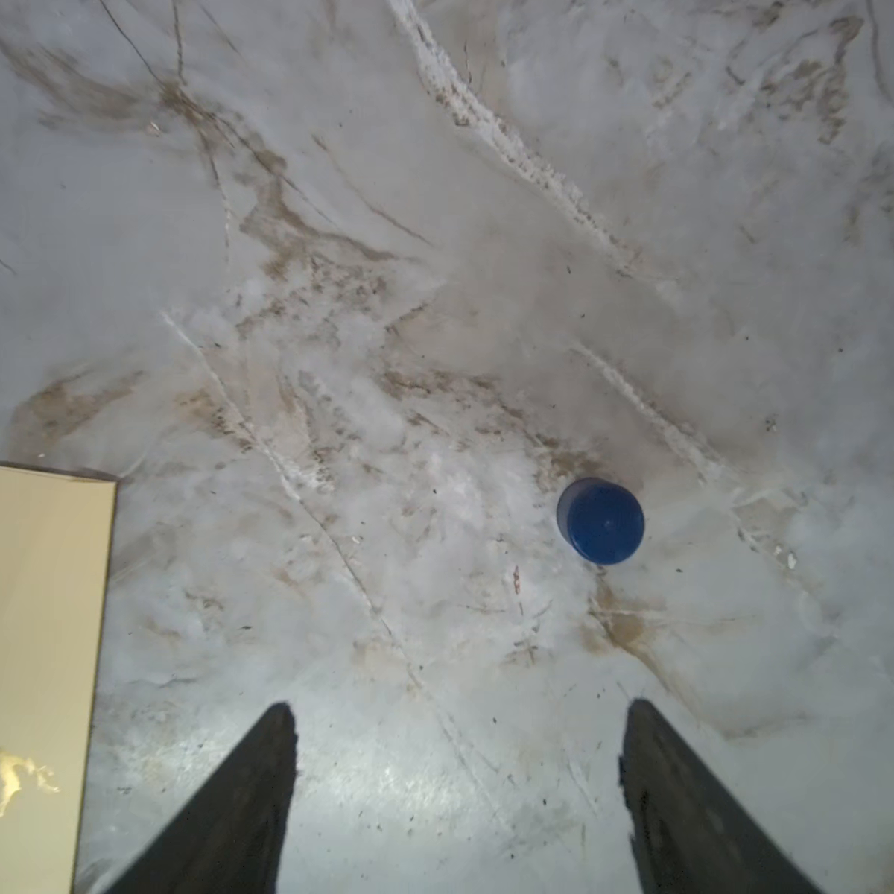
How much left-right adjustment before the fingers are lined up with the small blue cap?
For the small blue cap: 1.8 inches right.

Distance the end effector must still advance to come level with the small blue cap?
Something like 2.8 inches.

